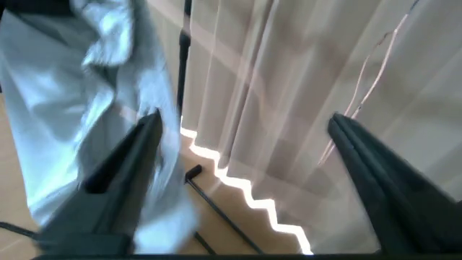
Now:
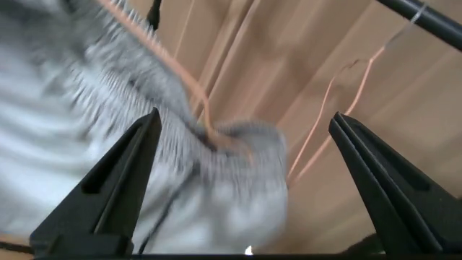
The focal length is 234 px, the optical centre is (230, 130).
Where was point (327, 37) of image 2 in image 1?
[353, 18]
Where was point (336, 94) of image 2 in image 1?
[373, 73]
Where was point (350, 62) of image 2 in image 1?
[383, 37]
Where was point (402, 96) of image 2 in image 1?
[451, 61]
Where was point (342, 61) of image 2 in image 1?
[374, 38]
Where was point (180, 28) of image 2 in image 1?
[211, 41]
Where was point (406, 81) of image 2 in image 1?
[452, 43]
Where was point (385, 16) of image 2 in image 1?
out of view
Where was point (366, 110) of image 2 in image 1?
[411, 84]
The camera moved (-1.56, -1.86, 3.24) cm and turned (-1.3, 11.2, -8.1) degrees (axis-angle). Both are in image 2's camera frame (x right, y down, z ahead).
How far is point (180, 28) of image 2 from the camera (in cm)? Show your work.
Match in image 1: (211, 41)
Lens distortion: small
With the camera's turn undone = (211, 41) rotated by (1.3, -11.2, 8.1) degrees = (177, 27)
Parallax in x = 177 − 180 = -3 px, too small to triangulate
Depth by eye ≈ 78.1 cm
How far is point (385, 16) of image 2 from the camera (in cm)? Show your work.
Match in image 1: out of view, so can't triangulate
Depth by eye ≈ 45.8 cm
